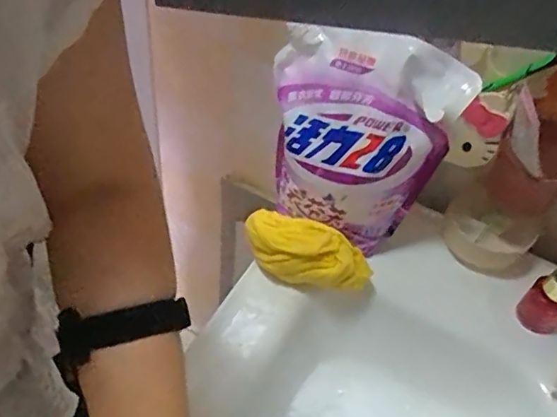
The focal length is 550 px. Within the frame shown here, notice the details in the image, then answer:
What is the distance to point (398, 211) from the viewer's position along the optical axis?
66.0 centimetres

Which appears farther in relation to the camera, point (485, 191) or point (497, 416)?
point (485, 191)

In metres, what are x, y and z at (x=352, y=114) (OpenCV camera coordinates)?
(0.079, -0.100, 0.589)

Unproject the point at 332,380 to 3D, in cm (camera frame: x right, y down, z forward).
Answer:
(6.3, 20.1, 64.4)

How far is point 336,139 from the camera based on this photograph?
0.601 meters

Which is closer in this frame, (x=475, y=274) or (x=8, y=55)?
(x=8, y=55)

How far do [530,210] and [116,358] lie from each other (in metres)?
0.509

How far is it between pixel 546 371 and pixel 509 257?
136 mm

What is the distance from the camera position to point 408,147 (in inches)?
23.19

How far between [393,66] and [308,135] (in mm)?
116

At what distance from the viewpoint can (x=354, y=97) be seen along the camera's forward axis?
0.581 metres

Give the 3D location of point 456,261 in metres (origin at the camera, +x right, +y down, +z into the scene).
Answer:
(0.224, 0.068, 0.700)

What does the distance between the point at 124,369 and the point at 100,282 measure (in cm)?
5.6

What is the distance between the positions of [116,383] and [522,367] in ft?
1.547

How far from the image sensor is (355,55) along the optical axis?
0.564 m

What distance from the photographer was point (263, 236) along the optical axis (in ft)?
2.066

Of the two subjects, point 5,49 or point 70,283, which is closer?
point 5,49

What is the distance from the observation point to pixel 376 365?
65.2 cm

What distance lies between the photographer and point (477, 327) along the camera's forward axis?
0.653 m

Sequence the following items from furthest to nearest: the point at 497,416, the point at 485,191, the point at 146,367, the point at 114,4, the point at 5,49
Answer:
the point at 485,191, the point at 497,416, the point at 146,367, the point at 114,4, the point at 5,49

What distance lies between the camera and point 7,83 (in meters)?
0.241

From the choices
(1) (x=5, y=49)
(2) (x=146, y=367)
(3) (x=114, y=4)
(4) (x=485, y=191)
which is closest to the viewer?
(1) (x=5, y=49)

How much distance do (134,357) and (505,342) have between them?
46.5cm
